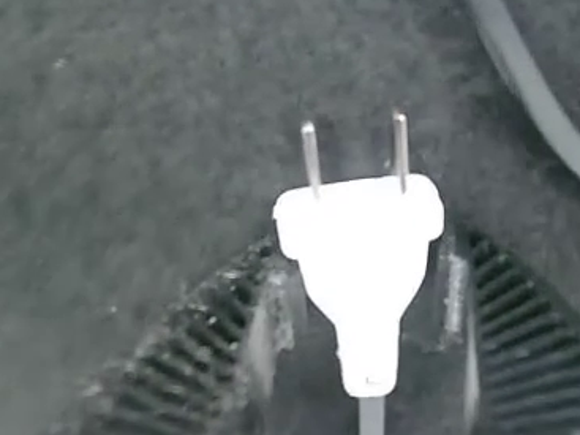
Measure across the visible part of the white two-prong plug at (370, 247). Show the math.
Real span ~ 2.3 cm
Edge pixels: (303, 278), (443, 216)
Span in the image = sqrt((443 - 303)**2 + (278 - 216)**2) = 153 px
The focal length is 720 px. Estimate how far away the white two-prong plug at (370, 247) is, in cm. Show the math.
Distance from the camera = focal length * real span / span in the image = 720 * 2.3 / 153 = 10.8 cm
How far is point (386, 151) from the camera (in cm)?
10.9
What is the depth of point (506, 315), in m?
0.101
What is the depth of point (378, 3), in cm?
9.9
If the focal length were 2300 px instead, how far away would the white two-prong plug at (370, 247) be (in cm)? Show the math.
Distance from the camera = focal length * real span / span in the image = 2300 * 2.3 / 153 = 34.6 cm
